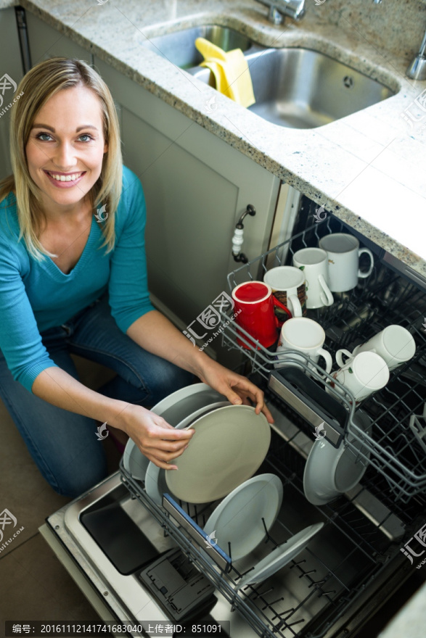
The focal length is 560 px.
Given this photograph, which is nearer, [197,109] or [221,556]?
[221,556]

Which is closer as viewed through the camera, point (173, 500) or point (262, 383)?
point (173, 500)

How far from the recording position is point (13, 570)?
1.27 m

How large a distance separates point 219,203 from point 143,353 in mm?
400

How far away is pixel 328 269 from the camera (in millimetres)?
1090

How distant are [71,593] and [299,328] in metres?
0.81

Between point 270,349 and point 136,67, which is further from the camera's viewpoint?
point 136,67

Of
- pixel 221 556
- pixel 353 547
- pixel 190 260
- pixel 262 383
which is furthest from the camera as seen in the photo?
pixel 190 260

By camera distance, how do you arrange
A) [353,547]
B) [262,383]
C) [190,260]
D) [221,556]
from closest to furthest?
[221,556] < [353,547] < [262,383] < [190,260]

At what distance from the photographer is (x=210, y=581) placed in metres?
0.89

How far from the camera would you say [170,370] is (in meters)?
1.33

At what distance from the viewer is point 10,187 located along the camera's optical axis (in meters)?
1.09

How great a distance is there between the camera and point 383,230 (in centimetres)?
93

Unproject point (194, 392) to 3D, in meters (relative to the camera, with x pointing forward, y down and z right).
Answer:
(1.09, 0.14, -0.04)

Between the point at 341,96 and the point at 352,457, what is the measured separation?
976 millimetres

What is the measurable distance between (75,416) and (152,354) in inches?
8.9

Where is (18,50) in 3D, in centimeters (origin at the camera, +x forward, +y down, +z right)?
(163, -79, -57)

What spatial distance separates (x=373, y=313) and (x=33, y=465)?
943 millimetres

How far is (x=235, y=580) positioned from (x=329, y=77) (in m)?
1.26

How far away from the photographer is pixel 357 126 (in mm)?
1169

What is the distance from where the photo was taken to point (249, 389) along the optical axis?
1.07 m

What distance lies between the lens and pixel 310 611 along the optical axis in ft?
3.12

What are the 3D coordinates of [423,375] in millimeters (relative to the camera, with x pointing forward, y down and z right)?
(1032, 106, 390)
